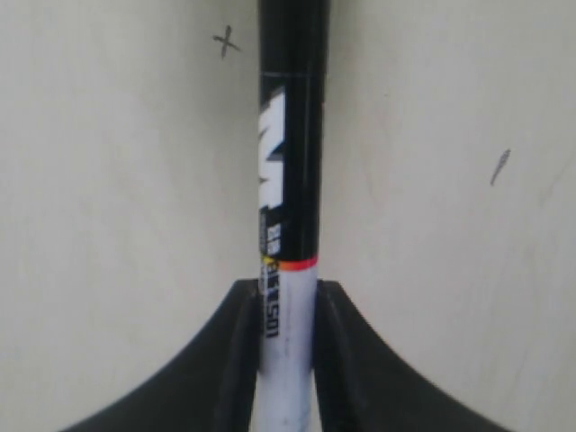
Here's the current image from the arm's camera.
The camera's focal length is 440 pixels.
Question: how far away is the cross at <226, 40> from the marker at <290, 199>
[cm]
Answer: 7.6

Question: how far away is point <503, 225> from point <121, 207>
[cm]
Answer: 14.1

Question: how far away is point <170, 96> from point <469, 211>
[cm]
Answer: 11.5

